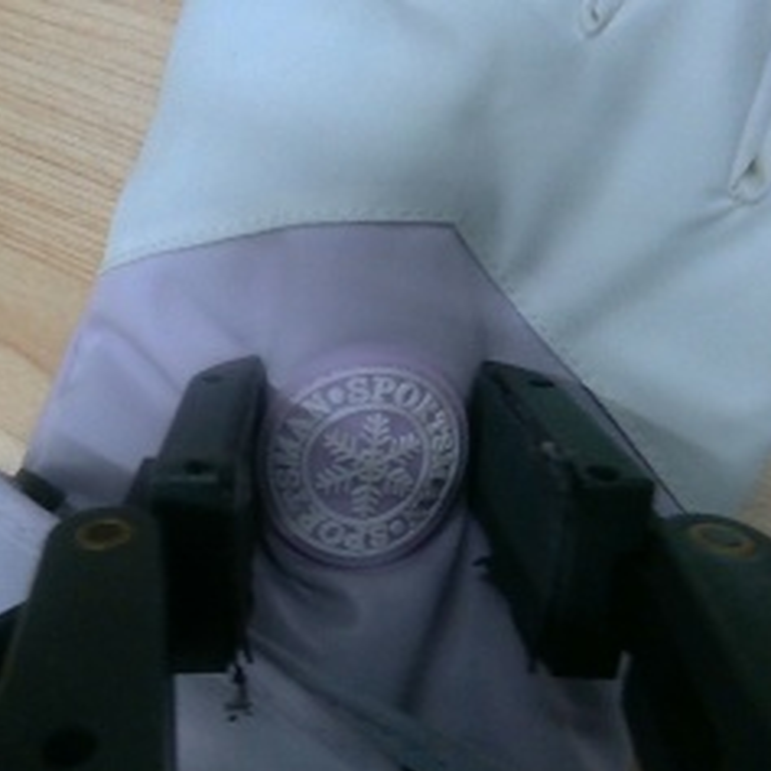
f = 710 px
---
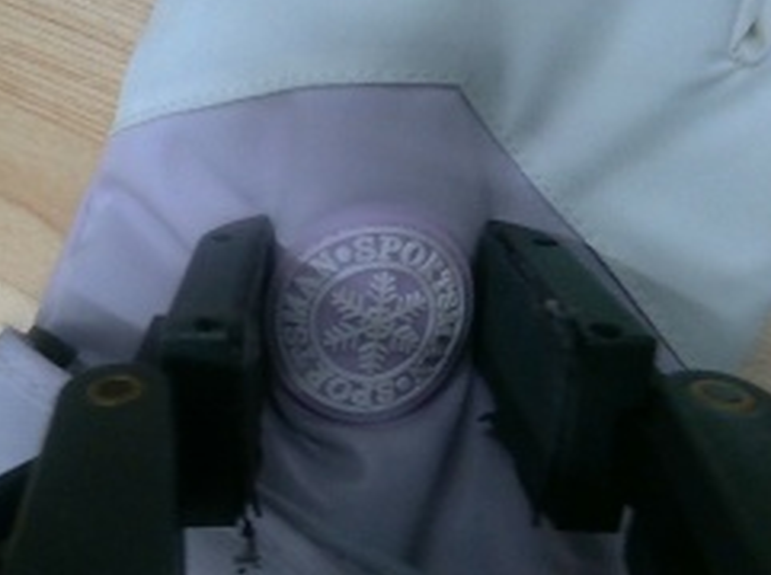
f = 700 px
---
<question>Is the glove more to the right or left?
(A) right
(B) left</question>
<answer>A</answer>
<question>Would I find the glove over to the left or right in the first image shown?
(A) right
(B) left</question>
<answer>A</answer>
